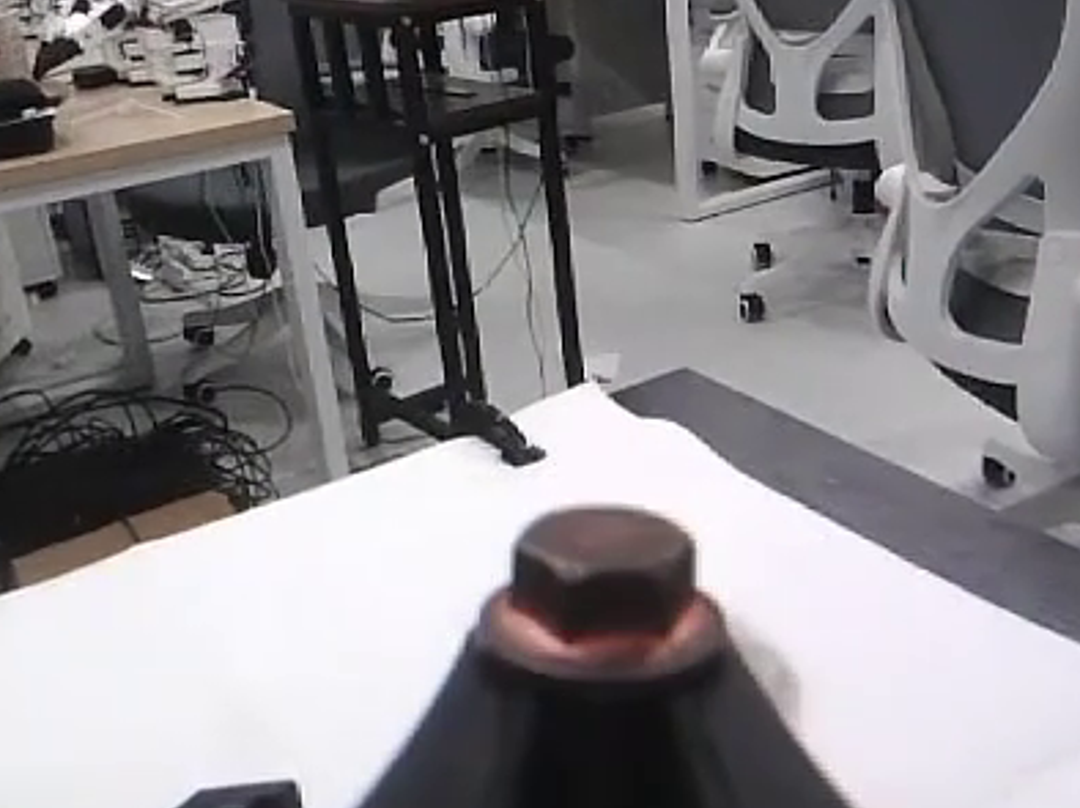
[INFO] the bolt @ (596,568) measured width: 14 mm
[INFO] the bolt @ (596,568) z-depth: 102 mm
